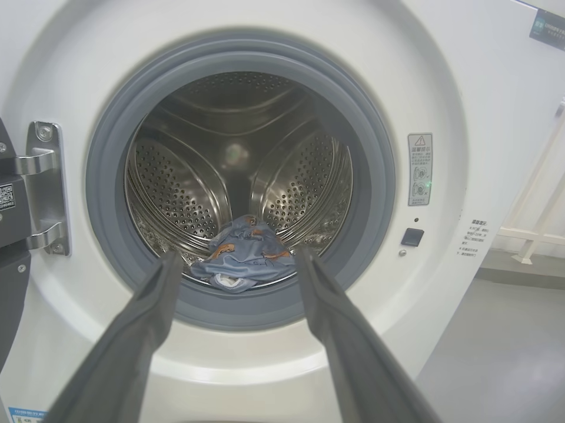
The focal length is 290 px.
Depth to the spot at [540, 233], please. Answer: 1398 mm from the camera.
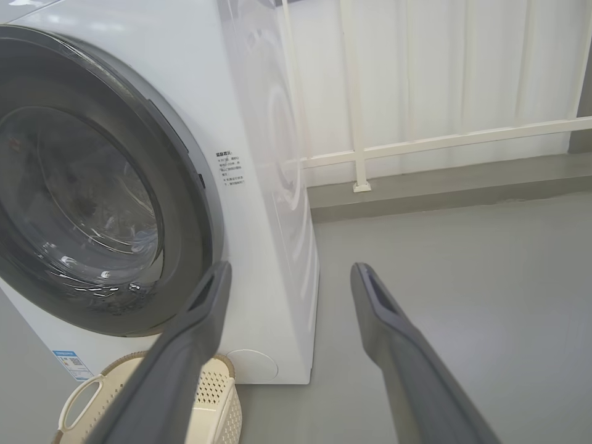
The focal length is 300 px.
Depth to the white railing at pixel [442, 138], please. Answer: 1097 mm from the camera.
